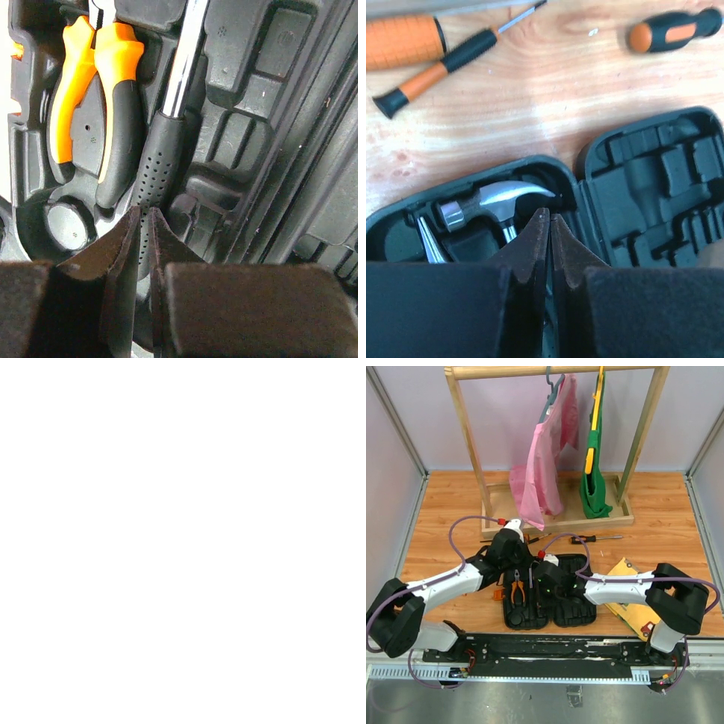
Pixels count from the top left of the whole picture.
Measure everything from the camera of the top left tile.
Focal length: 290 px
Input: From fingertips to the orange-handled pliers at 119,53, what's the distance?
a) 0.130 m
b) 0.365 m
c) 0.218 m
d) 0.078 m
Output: d) 0.078 m
